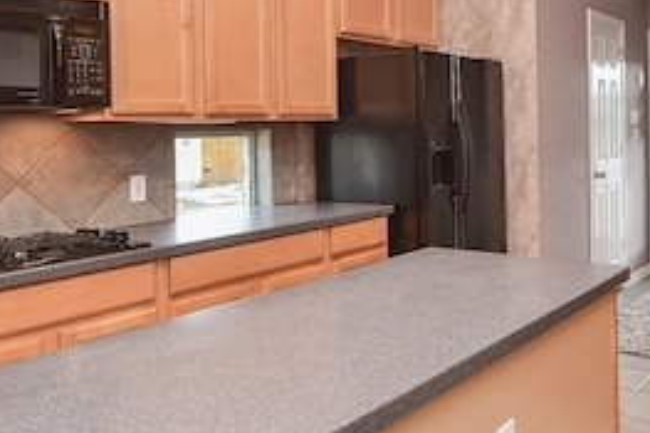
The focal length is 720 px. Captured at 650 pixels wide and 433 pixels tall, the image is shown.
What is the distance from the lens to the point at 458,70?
3.68 m

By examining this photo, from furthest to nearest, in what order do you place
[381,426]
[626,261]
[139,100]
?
[626,261] → [139,100] → [381,426]

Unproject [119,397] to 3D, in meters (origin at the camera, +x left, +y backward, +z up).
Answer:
(0.29, -1.24, -0.26)

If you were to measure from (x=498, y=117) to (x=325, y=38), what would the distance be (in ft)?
3.62

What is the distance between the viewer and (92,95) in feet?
9.35

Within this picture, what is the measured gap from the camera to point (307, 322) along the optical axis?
1571 mm

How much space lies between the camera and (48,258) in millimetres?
2590

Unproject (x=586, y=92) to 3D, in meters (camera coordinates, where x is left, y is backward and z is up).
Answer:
(-1.76, -4.54, 0.82)

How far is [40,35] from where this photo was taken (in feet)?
8.86

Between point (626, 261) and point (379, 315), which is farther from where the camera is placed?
point (626, 261)

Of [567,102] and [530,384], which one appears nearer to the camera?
[530,384]

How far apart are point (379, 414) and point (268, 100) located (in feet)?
8.39

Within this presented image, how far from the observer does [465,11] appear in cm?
422

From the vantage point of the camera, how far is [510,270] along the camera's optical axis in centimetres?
189

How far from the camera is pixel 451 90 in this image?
3.66m

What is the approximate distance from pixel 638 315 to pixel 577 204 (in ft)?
2.67

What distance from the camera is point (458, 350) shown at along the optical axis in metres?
1.31

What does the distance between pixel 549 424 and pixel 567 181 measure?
3.00 m

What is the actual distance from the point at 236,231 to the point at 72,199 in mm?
668

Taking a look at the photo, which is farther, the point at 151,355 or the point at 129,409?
the point at 151,355

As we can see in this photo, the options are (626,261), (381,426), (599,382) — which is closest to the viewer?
(381,426)

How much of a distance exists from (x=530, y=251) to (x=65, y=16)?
267cm

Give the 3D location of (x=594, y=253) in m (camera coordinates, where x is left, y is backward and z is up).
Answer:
(-1.85, -4.75, -0.27)
